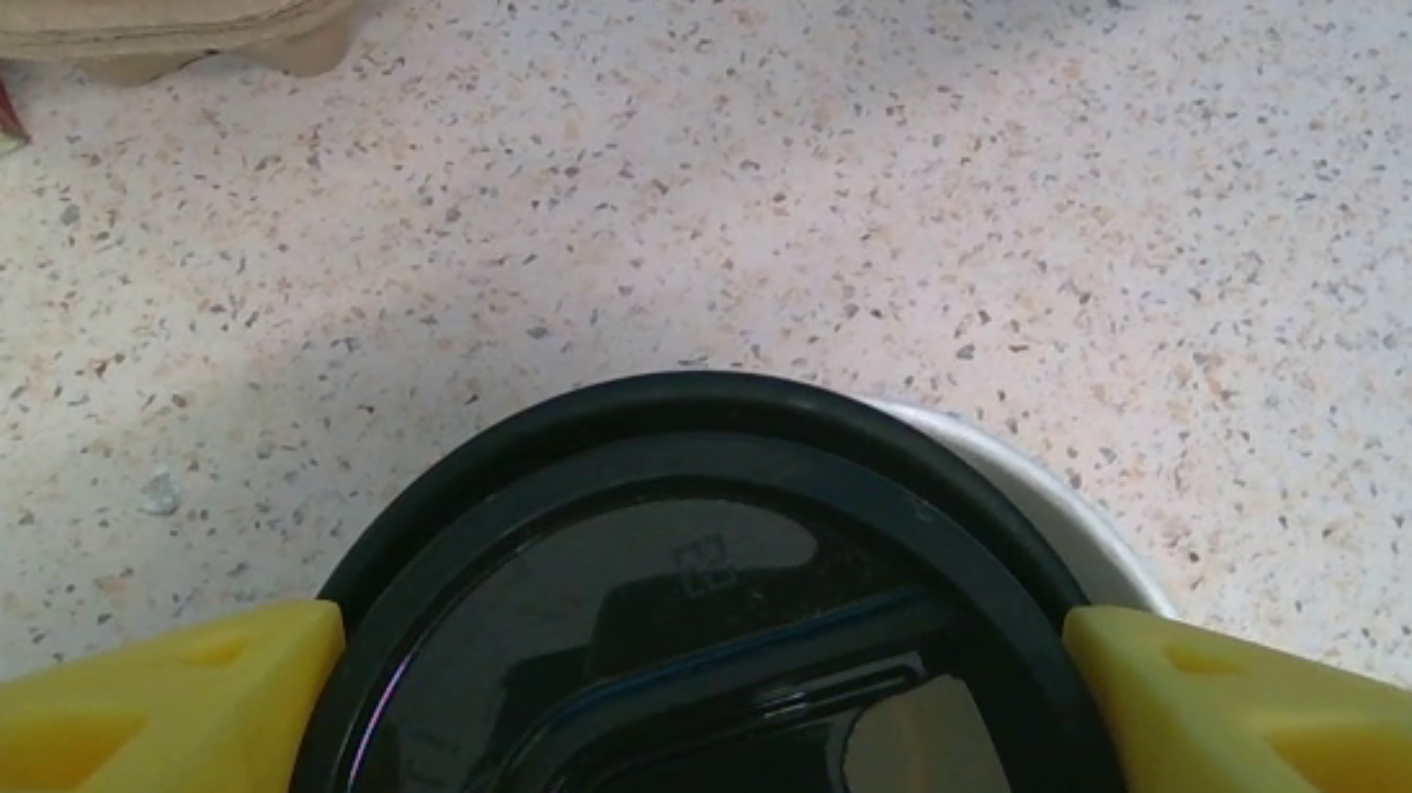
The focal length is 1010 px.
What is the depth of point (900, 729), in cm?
8.7
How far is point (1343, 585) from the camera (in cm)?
20.2
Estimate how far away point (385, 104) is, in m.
0.24
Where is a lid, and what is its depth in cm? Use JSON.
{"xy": [707, 639], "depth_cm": 8.9}
